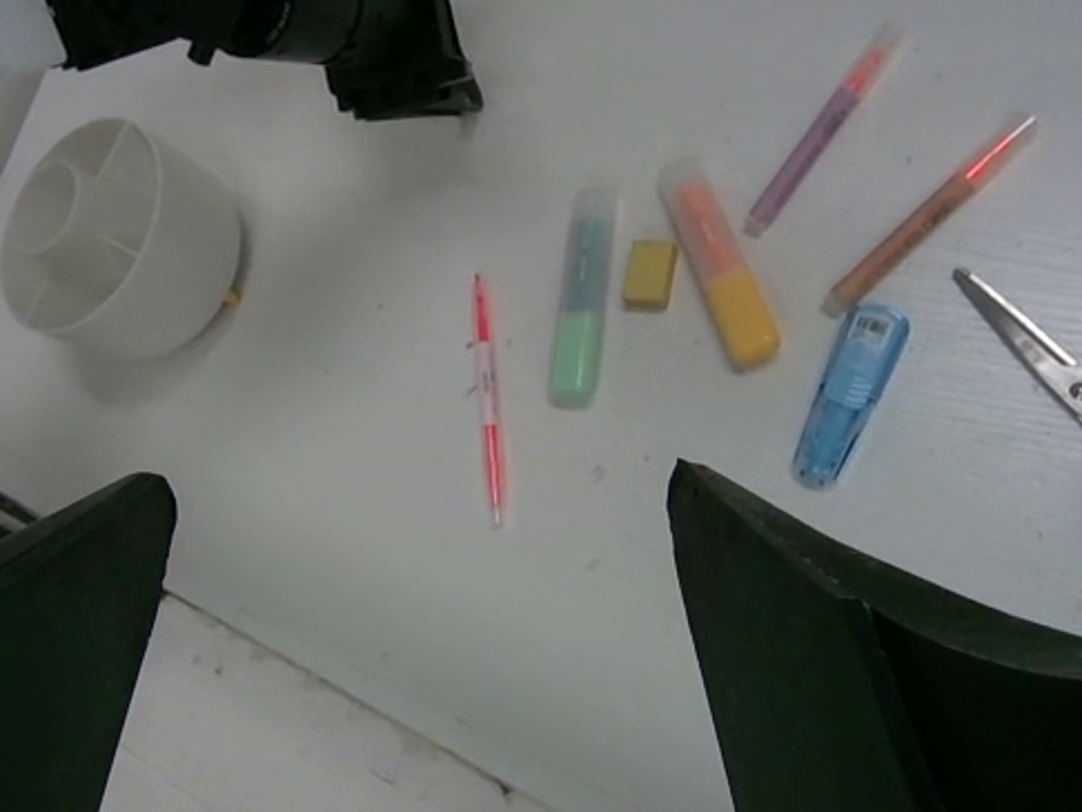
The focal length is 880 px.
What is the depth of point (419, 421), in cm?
50.7
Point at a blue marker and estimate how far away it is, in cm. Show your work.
Pixel: (873, 334)
Edge pixels: (806, 482), (886, 307)
Span in the image = √((886 − 806)² + (482 − 307)²) = 192 px
Physical span ≈ 8.6 cm
Distance = focal length × physical span / span in the image = 880 × 8.6 / 192 = 39.4 cm
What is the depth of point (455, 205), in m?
0.534
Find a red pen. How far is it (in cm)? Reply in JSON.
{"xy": [486, 383], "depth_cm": 49.1}
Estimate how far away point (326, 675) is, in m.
0.492
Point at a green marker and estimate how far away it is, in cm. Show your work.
Pixel: (575, 361)
Edge pixels: (571, 405), (595, 188)
Span in the image = √((595 − 571)² + (405 − 188)²) = 218 px
Physical span ≈ 12.3 cm
Distance = focal length × physical span / span in the image = 880 × 12.3 / 218 = 49.7 cm
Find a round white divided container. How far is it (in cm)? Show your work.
Pixel: (121, 245)
Edge pixels: (21, 196), (222, 296)
Span in the image = √((222 − 21)² + (296 − 196)²) = 225 px
Physical span ≈ 14.0 cm
Distance = focal length × physical span / span in the image = 880 × 14.0 / 225 = 54.8 cm
